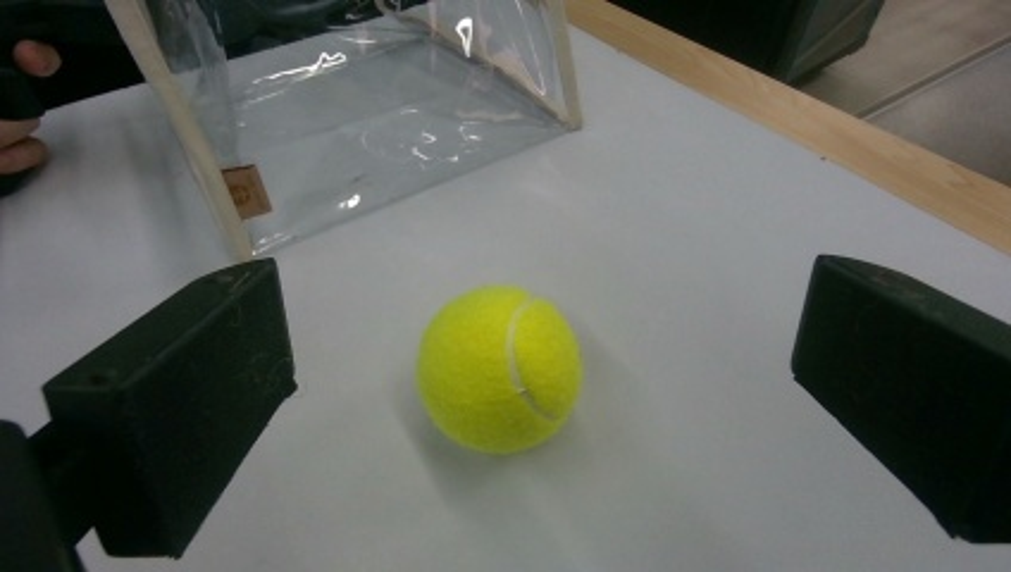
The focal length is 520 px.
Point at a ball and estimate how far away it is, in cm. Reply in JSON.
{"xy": [499, 365], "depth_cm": 18.0}
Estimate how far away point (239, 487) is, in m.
0.21
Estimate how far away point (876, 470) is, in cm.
20.9
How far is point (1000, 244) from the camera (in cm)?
30.6
